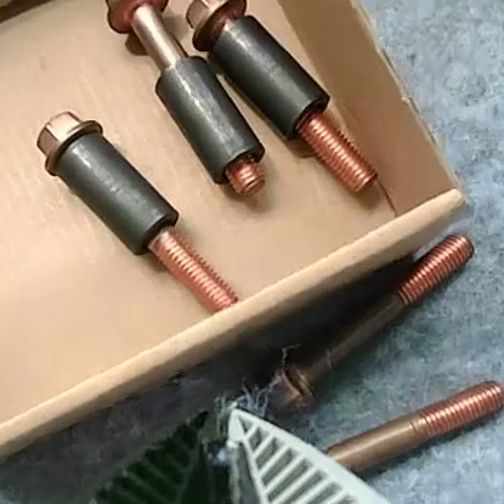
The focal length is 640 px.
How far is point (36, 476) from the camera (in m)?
0.193
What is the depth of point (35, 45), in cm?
20.6
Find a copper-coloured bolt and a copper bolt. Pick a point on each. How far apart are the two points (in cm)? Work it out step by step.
Copper-coloured bolt: pixel (295, 380), depth ≈ 18.1 cm
Copper bolt: pixel (404, 434), depth ≈ 18.4 cm
Offset across the image ≈ 3.5 cm
Depth offset = 18.4 − 18.1 = 0.3 cm
Total distance = √(offset across the image² + depth offset²) = √(3.5² + 0.3²) = 3.5 cm
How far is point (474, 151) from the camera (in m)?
0.200
